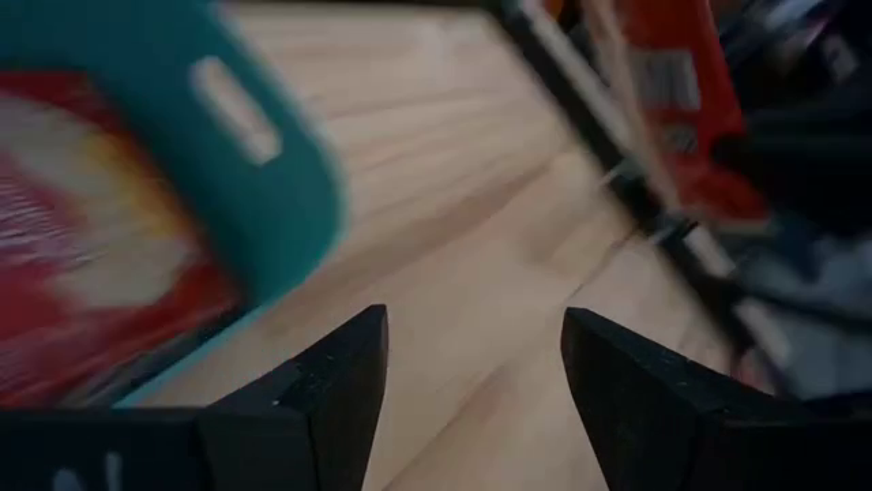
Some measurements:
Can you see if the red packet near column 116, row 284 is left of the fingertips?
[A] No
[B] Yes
[B]
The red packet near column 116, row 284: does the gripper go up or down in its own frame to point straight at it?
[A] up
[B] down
[B]
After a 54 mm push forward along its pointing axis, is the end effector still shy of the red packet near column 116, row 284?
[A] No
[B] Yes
[B]
